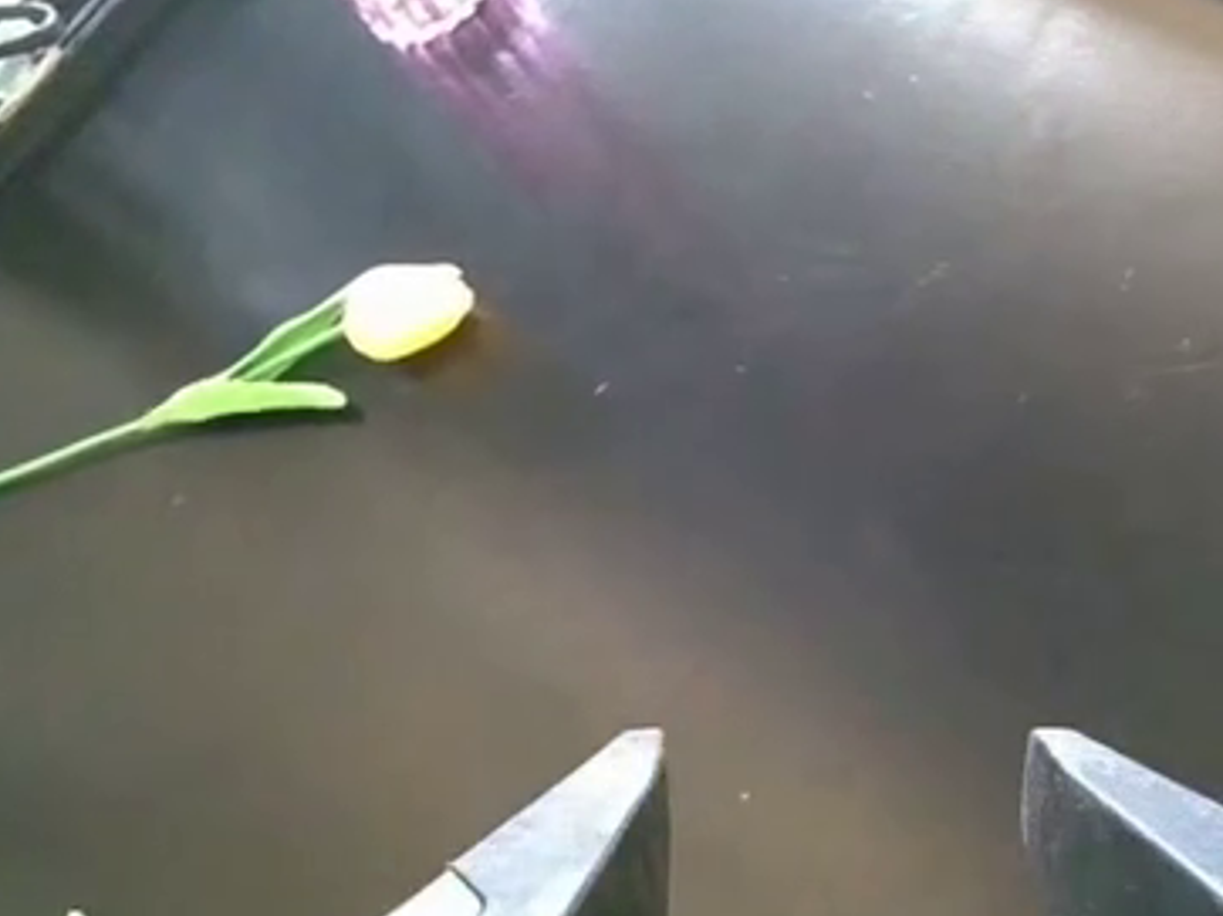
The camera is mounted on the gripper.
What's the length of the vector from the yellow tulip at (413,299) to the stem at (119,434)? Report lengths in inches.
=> 6.1 in.
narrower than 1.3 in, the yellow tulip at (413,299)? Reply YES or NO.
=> NO.
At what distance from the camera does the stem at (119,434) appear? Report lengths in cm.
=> 47.0 cm.
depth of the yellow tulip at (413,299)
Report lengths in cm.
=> 42.5 cm.
